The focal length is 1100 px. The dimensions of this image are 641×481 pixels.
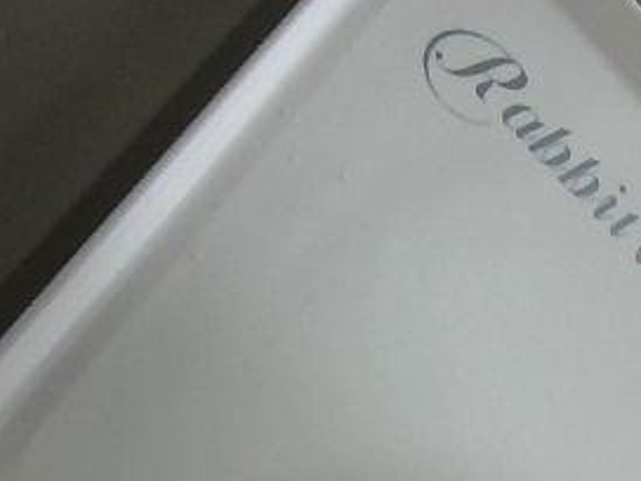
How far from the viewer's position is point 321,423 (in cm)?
22.7

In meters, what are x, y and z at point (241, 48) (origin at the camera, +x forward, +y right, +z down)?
(0.252, -0.017, -0.042)

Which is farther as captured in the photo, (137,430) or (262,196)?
(262,196)

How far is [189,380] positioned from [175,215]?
0.113ft

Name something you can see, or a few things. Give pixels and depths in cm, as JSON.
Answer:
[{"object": "cream tray", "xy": [283, 423], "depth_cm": 22.3}]

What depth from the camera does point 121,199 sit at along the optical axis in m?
0.227

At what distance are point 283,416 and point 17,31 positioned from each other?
92 mm

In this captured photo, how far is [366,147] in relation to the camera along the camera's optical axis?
25.6 cm

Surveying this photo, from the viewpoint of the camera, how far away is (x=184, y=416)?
0.215 meters

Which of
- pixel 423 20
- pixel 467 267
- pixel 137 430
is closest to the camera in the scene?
pixel 137 430

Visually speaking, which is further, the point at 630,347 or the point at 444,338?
the point at 630,347

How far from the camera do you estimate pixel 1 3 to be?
231 mm

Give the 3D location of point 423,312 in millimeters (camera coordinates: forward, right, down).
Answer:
(247, 23, 16)

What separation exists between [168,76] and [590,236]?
0.365ft

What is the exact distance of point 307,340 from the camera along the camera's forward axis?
0.232 metres

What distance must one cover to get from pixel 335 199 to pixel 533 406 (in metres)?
0.067

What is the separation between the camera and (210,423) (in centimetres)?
21.7

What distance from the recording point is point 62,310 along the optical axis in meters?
0.212
